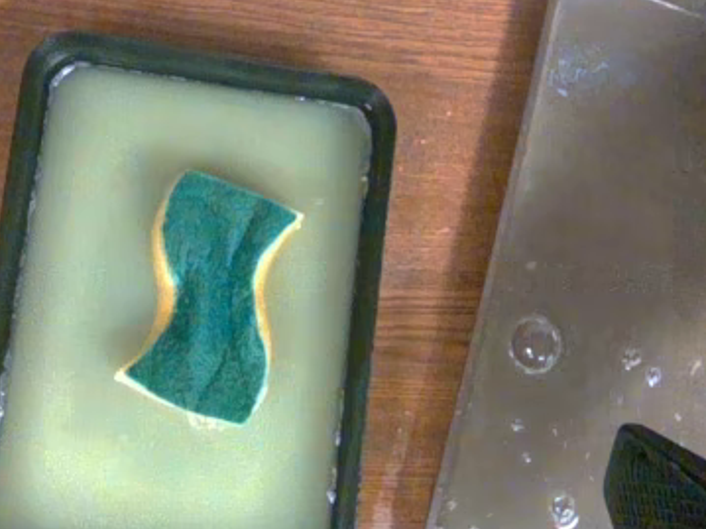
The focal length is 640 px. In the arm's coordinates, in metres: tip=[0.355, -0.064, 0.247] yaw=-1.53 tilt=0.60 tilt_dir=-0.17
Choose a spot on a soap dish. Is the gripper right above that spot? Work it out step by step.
Soap dish: at (20, 278)
Spot straight below the gripper: (228, 363)
Error right in the image ≈ -0.108 m
Error up in the image ≈ 0.041 m
Image right, in the arm's axes = (cos(yaw), sin(yaw)) = (cos(-1.53), sin(-1.53)) = (0.041, -0.999)
Image up, in the arm's axes = (-sin(yaw), cos(yaw)) = (0.999, 0.041)
Move = error right × image right + error up × image up = -0.108 × (0.041, -0.999) + 0.041 × (0.999, 0.041) = (0.037, 0.110) m
Target = tip + move = (0.355, -0.064) + (0.037, 0.110) = (0.392, 0.046) m
Length of the move = √(0.037² + 0.110²) = 0.116 m
Lined up (within 0.02 m)? 0.116 ≥ 0.02, so no
